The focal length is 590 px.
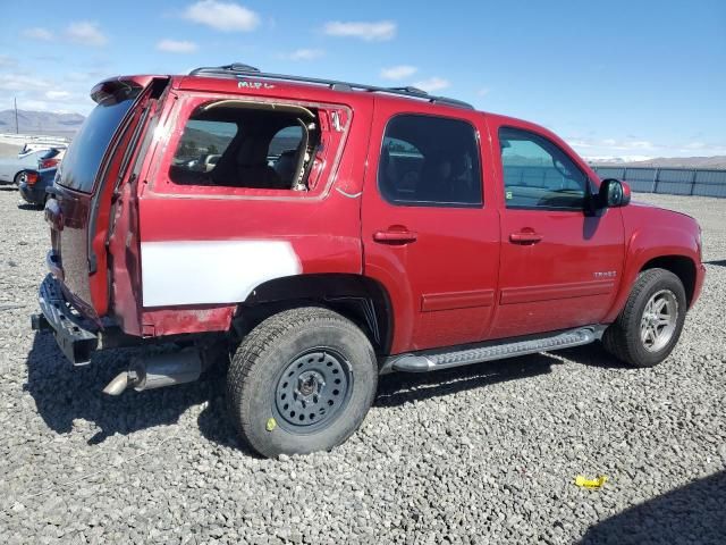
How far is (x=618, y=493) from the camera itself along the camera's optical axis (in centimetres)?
316

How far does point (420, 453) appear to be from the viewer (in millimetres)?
3482

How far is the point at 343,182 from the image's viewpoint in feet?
10.8

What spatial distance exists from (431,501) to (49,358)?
3.18 m

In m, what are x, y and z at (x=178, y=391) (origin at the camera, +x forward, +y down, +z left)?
(4.14, 0.83, 1.29)

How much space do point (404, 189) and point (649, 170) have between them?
35657mm

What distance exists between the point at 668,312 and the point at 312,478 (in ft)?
11.7

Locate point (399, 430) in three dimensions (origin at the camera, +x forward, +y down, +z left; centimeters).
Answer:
(375, 100, -23)

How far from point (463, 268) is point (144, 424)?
2.21 meters

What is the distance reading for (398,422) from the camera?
3.85 metres

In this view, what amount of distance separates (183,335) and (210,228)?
0.70 meters

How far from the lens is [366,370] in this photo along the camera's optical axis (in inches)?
137

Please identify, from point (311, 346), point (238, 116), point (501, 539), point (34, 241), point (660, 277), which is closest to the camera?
point (501, 539)

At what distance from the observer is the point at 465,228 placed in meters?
3.68

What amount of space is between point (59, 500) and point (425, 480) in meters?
1.84

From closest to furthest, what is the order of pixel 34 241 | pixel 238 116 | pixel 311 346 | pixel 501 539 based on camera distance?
pixel 501 539
pixel 311 346
pixel 238 116
pixel 34 241

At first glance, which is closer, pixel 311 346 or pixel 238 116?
pixel 311 346

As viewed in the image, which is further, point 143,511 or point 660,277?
point 660,277

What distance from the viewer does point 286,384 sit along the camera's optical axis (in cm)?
331

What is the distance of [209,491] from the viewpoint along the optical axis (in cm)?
301

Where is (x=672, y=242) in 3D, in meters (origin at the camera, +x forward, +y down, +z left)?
(4.86, -0.25, -2.54)

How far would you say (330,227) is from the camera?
3.23m

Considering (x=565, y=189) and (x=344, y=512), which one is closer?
(x=344, y=512)
